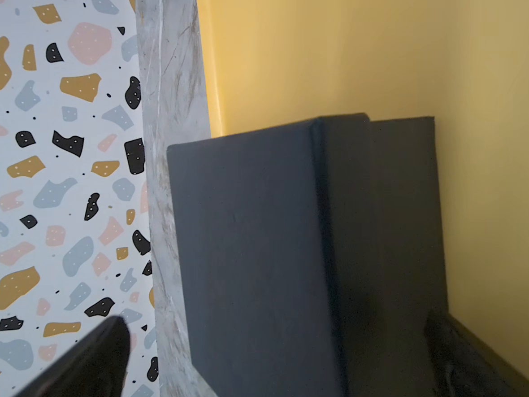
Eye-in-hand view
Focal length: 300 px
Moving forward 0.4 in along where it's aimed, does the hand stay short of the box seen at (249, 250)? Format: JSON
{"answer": true}
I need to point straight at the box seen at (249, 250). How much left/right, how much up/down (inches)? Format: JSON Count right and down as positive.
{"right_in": -0.4, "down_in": -0.3}
